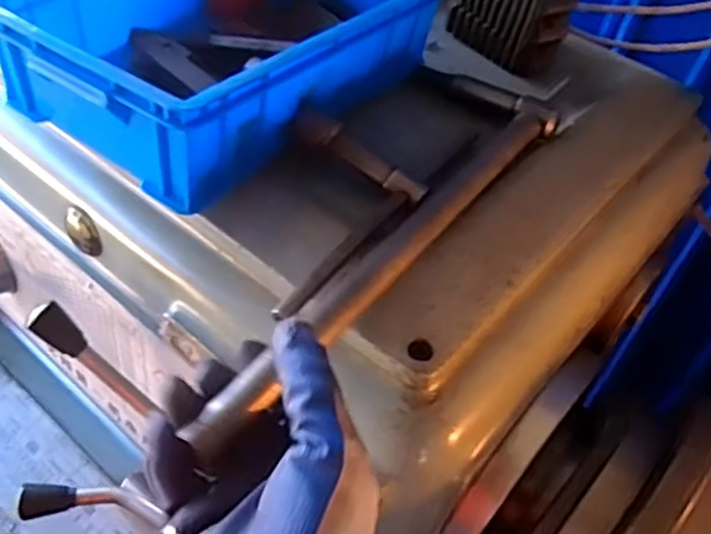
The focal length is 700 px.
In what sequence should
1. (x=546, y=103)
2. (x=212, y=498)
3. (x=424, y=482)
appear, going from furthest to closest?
1. (x=546, y=103)
2. (x=424, y=482)
3. (x=212, y=498)

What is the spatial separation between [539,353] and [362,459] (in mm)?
230

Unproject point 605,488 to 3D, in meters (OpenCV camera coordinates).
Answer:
(0.158, 0.142, 0.459)

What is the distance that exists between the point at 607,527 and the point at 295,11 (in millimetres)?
465

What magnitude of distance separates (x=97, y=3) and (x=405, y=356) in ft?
1.144

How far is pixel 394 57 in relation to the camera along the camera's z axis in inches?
21.83

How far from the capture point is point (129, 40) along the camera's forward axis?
0.546m

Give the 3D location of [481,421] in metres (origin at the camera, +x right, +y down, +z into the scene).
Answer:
(0.077, 0.096, 0.439)

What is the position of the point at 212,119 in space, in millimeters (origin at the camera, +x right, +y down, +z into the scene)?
(-85, -87, 406)

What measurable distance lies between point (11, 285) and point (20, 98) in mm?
268

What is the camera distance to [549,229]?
0.511m

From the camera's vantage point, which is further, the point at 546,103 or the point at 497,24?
the point at 497,24

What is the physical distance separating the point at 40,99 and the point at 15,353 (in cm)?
43.2

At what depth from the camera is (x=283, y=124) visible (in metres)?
0.465

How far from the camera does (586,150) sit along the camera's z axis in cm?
57.3

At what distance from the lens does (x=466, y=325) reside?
43.0 centimetres

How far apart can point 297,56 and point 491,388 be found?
0.805 feet

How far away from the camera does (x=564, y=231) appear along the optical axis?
0.519m

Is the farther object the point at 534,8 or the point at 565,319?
the point at 534,8

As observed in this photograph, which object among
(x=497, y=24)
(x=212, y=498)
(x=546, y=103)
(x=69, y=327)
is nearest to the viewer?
(x=212, y=498)

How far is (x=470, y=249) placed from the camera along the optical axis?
46.6 cm

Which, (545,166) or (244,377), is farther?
(545,166)

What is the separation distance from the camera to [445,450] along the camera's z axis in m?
0.426
